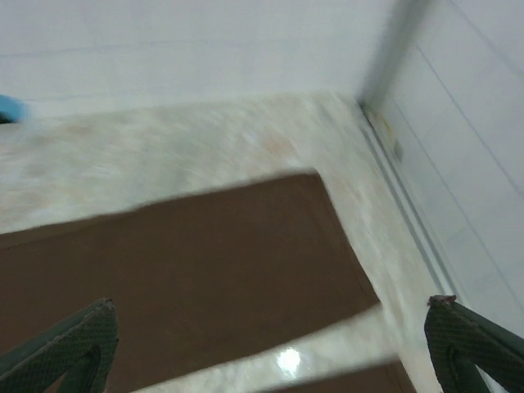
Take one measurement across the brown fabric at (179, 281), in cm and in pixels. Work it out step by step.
Real size ≈ 21.7 cm
Endpoints: (163, 201), (197, 369)
Size in pixels = √((197 − 163)² + (369 − 201)²) = 171 px
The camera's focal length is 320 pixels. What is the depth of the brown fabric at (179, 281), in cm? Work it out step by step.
Distance = focal length × real size ÷ size in pixels = 320 × 21.7 ÷ 171 = 40.6 cm
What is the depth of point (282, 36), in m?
0.483
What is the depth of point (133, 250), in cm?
40.7
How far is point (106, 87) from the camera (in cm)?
49.4
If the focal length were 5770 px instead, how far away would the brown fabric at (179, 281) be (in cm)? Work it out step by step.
Distance = focal length × real size ÷ size in pixels = 5770 × 21.7 ÷ 171 = 732.2 cm
